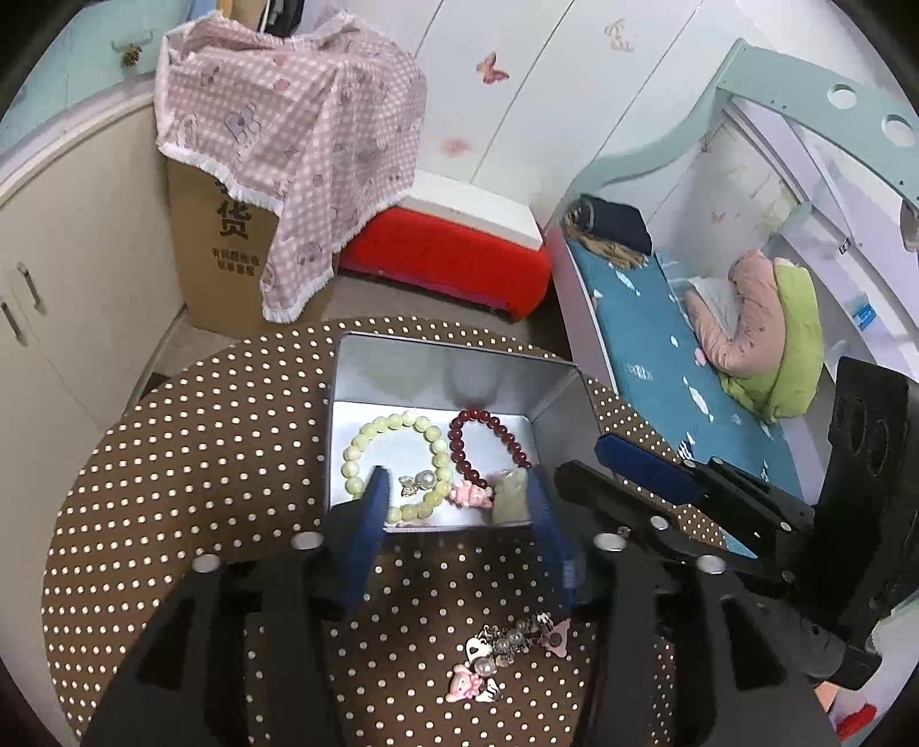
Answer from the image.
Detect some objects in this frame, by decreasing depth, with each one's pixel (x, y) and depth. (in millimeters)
1. red storage box: [435, 254], 1195 mm
2. folded dark clothes: [624, 224], 1162 mm
3. pink pillow: [757, 349], 955 mm
4. blue bed sheet: [659, 367], 952 mm
5. brown cardboard box: [221, 243], 706 mm
6. silver metal box: [546, 403], 239 mm
7. dark red bead bracelet: [458, 455], 222 mm
8. pink figurine charm: [467, 493], 209 mm
9. pale yellow bead bracelet: [441, 487], 205 mm
10. pink figurine charm: [465, 684], 140 mm

